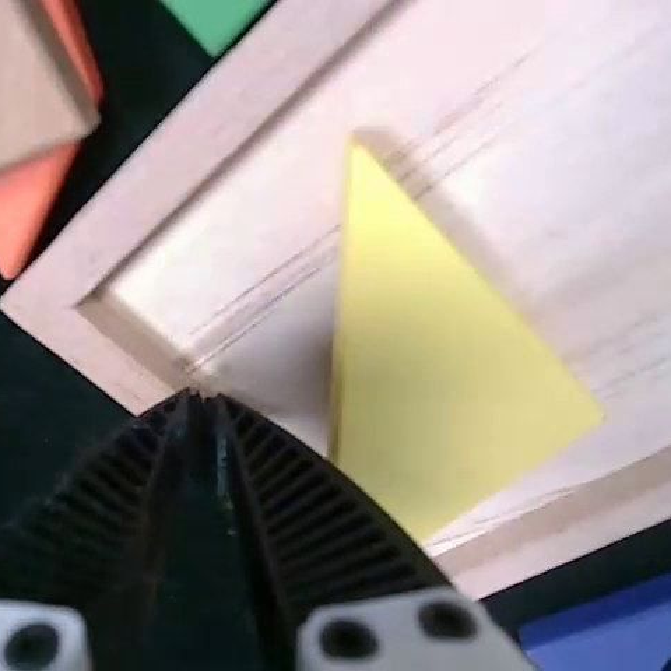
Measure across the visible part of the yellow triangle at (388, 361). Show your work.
Actual size ~ 3.9 cm
Edges: (331, 414), (483, 276)
Apparent size = sqrt((483 - 331)**2 + (414 - 276)**2) = 205 px
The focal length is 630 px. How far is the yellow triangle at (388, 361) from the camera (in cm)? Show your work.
Distance from the camera = focal length * actual size / apparent size = 630 * 3.9 / 205 = 12.0 cm
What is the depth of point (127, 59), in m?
0.09
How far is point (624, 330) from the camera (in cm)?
11.5
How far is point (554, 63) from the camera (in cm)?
9.1
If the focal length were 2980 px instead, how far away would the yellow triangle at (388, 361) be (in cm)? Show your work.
Distance from the camera = focal length * actual size / apparent size = 2980 * 3.9 / 205 = 56.7 cm
